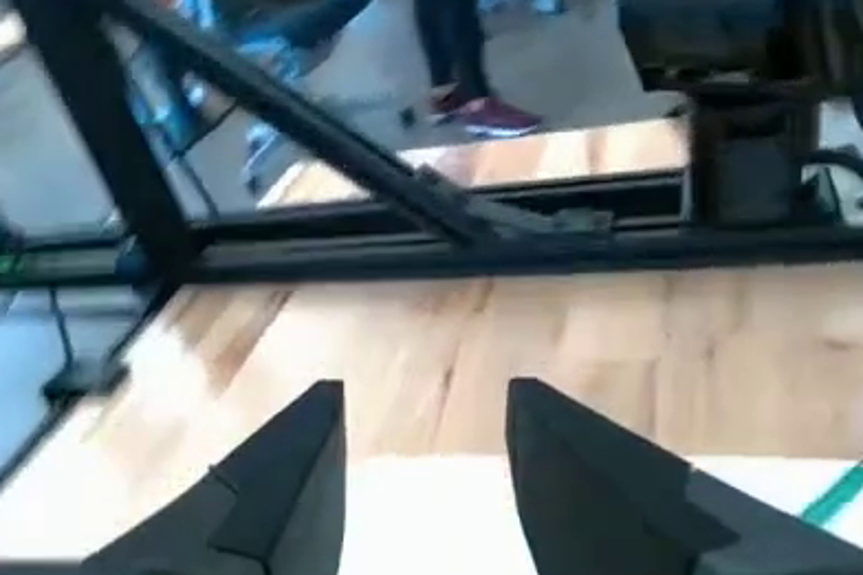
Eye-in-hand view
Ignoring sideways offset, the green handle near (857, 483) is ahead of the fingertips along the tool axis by 10 centimeters.
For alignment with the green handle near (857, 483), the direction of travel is right.
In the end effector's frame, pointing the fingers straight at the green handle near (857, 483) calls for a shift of 15 centimeters right and 8 centimeters down.
